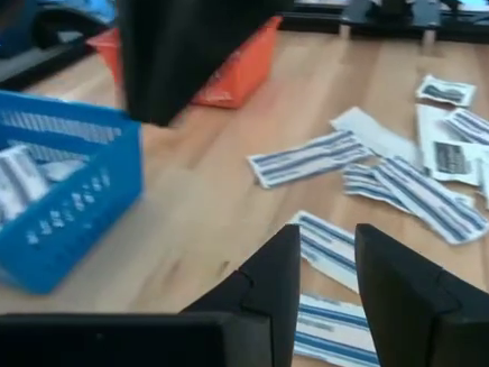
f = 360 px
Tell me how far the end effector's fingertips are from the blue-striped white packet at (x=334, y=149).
18.0 centimeters.
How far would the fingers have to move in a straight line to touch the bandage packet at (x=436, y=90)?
28.9 centimeters.
